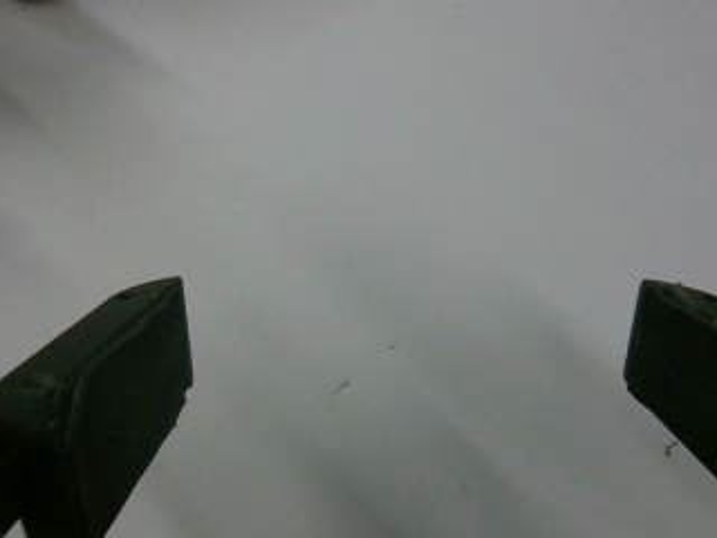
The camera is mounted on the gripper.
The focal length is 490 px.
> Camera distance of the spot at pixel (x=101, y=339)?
69 mm
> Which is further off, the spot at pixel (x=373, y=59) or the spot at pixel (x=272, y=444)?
the spot at pixel (x=373, y=59)
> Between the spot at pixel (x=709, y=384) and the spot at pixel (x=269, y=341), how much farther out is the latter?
74 mm
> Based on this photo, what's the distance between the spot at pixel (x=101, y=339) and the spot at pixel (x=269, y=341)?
79 mm
